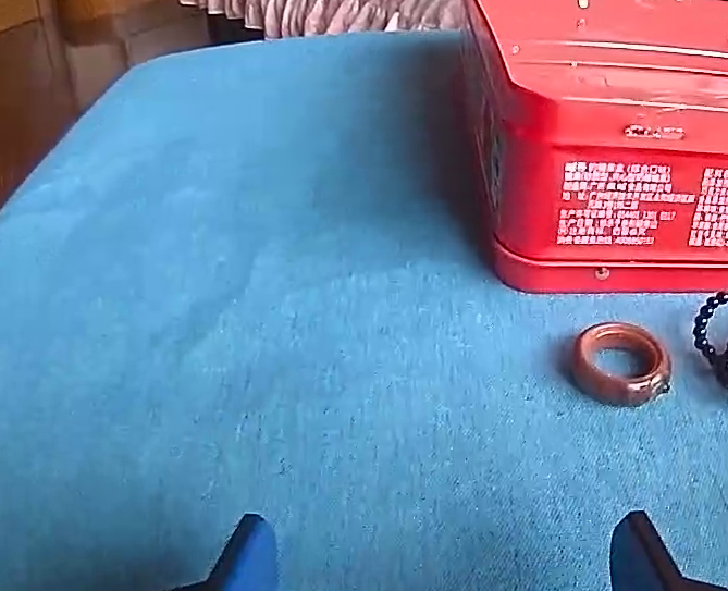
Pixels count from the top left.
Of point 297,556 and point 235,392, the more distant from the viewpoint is point 235,392.
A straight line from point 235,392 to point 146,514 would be 1.8in long.
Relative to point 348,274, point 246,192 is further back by 2.0in.
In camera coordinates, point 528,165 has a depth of 7.4in.
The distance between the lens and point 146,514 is 6.2in.
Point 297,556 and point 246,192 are 6.8in apart.
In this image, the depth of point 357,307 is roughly 8.4in.
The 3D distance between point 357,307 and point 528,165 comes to 2.7in.
